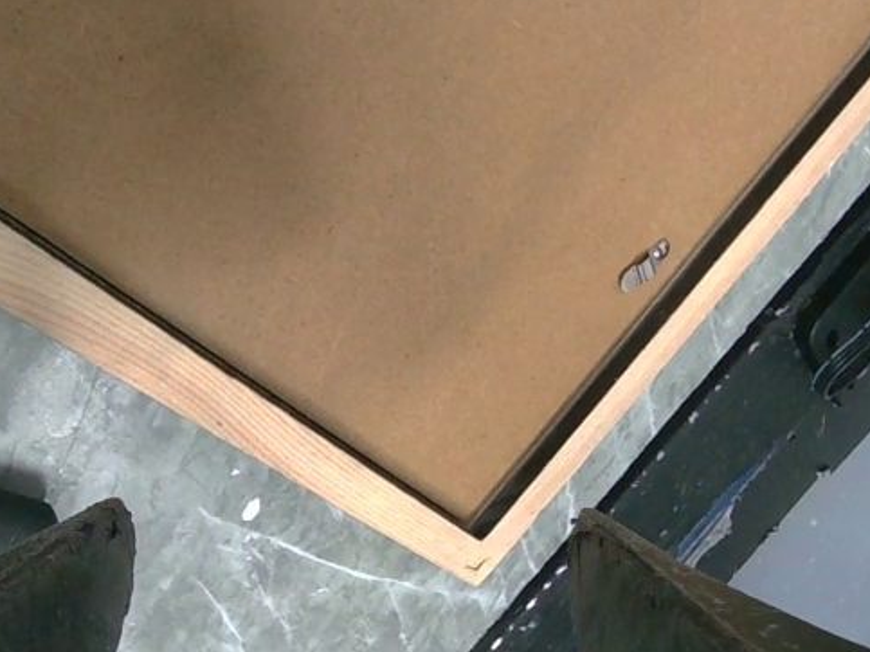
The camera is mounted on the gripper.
Operator: need to line the fingers up with the metal clip at (640, 271), which way, left or right?
Robot: right
Operator: In the approach direction, what's the distance between the fingertips and the metal clip at (640, 271) in millimetres? Just the number.
Robot: 119
